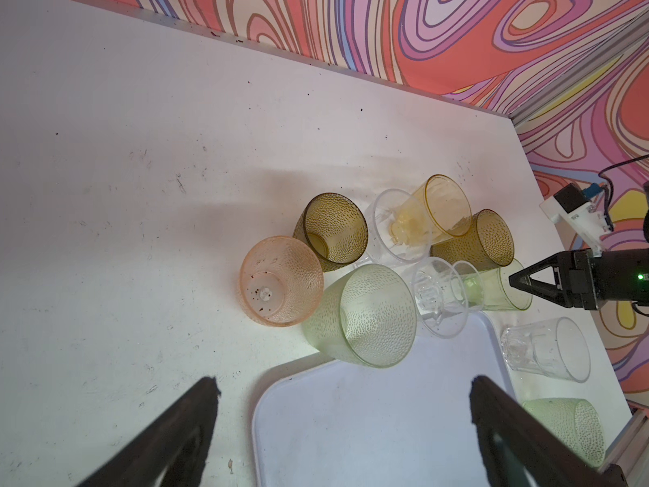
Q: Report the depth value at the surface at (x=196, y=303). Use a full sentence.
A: Looking through the camera, the surface at (x=196, y=303) is about 0.277 meters away.
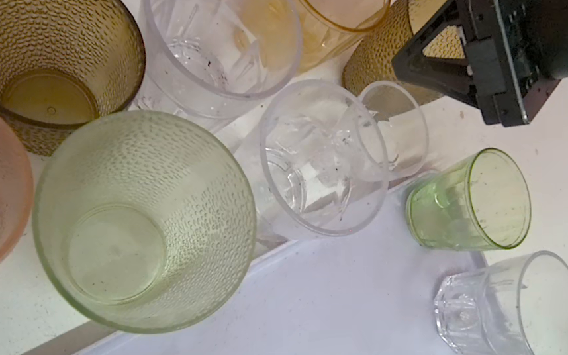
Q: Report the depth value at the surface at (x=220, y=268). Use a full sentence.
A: Looking through the camera, the surface at (x=220, y=268) is about 0.202 meters away.
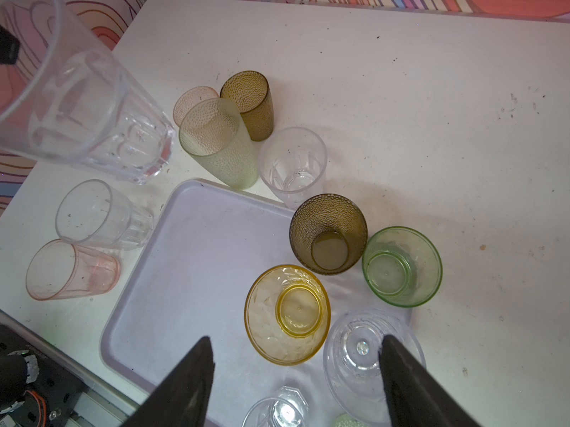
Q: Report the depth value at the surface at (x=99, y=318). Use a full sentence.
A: Looking through the camera, the surface at (x=99, y=318) is about 0.368 meters away.
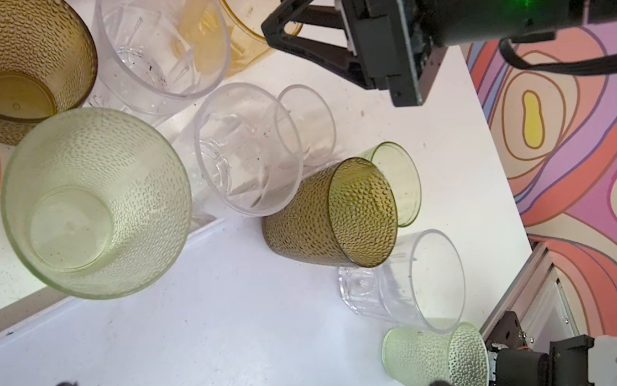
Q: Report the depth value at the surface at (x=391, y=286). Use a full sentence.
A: Looking through the camera, the surface at (x=391, y=286) is about 0.337 meters away.
